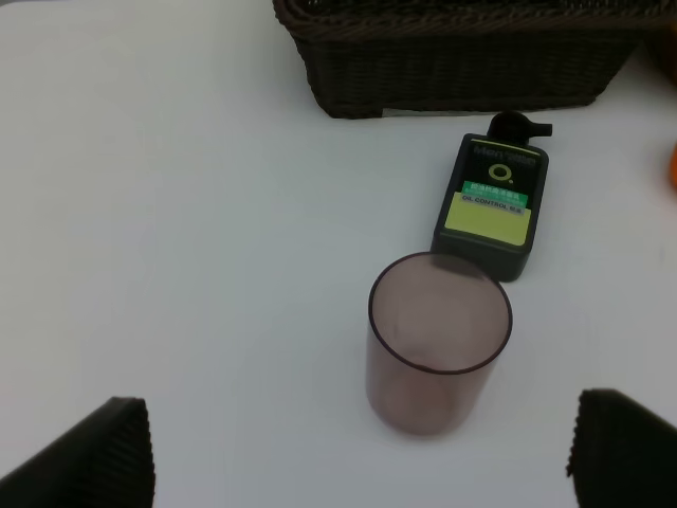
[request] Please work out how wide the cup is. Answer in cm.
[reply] 6.3 centimeters
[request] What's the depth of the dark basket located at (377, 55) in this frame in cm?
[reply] 47.4 centimeters
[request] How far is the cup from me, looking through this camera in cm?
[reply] 36.0 centimeters
